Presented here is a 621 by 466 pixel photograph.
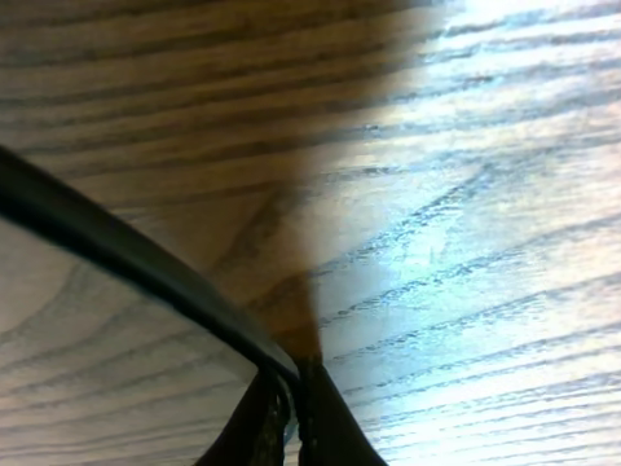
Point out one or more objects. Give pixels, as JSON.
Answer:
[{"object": "thin black flexible cable", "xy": [79, 233]}]

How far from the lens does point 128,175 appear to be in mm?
66

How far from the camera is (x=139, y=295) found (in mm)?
81

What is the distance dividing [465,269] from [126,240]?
0.200ft

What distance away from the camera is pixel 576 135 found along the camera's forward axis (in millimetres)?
62

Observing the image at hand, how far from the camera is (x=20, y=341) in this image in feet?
0.292

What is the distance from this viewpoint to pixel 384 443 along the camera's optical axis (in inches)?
4.46

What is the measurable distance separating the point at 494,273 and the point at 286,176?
43 mm

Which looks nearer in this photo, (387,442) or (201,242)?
(201,242)

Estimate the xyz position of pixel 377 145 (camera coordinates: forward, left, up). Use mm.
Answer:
(63, -10, 13)

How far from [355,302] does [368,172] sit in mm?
28

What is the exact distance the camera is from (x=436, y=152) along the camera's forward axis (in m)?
0.064

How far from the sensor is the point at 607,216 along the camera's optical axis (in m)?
0.071

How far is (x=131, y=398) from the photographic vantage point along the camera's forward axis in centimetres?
10.1

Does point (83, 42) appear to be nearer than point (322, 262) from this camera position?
Yes

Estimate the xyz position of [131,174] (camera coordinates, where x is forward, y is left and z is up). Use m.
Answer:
(0.066, 0.028, 0.009)
